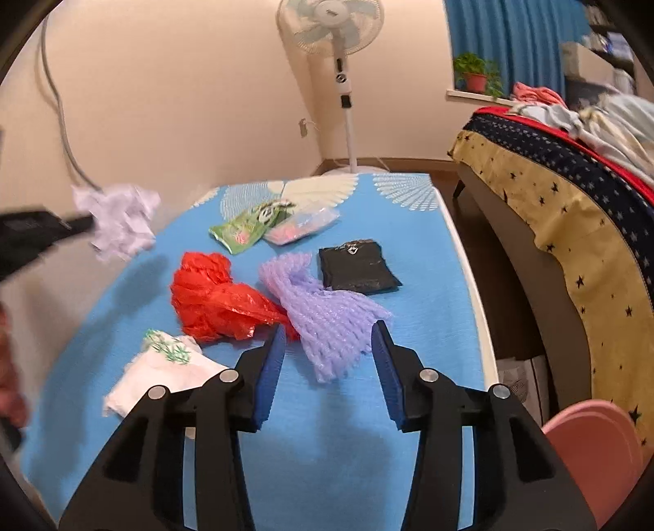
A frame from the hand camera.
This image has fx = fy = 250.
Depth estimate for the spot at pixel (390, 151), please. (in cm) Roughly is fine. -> 132 cm
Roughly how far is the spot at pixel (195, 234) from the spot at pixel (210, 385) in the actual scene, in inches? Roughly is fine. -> 14 in
